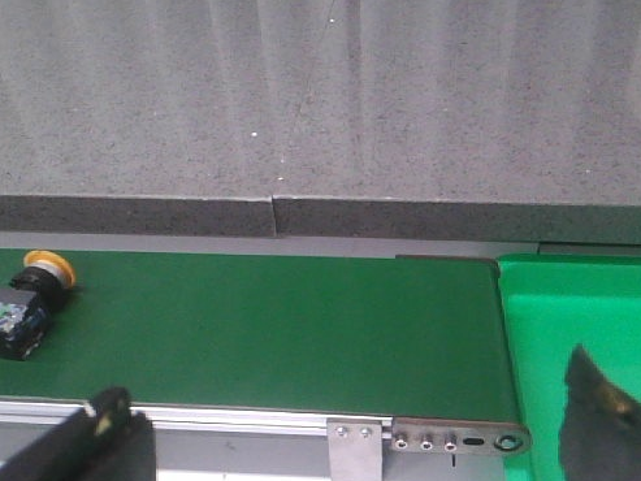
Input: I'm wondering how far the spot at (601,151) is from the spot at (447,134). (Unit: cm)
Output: 14 centimeters
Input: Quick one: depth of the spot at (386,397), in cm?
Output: 39 centimeters
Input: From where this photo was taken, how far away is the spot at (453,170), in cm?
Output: 55 centimeters
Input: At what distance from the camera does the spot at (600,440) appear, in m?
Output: 0.10 meters
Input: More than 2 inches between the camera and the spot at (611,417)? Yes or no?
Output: yes
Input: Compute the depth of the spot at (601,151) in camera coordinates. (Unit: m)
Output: 0.56 meters
